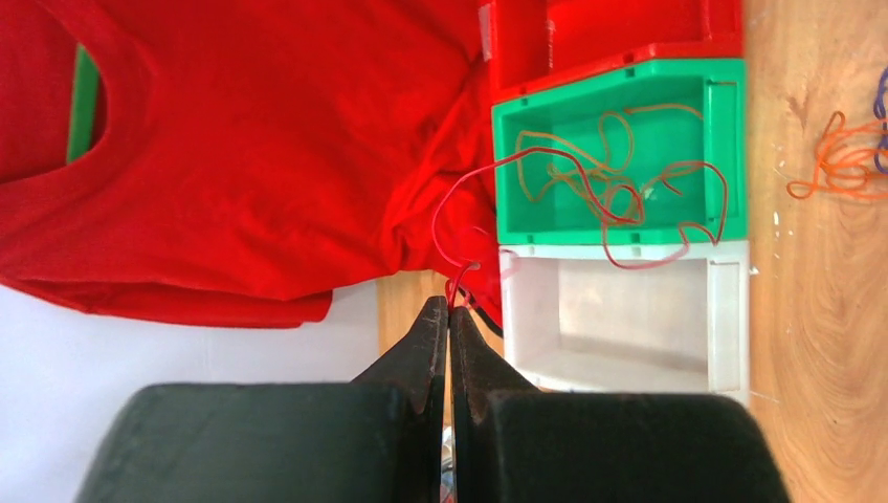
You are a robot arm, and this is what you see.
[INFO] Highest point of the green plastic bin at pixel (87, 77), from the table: 13.7 inches
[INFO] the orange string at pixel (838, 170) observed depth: 11.5 inches
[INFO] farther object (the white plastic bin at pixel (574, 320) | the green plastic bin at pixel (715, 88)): the white plastic bin
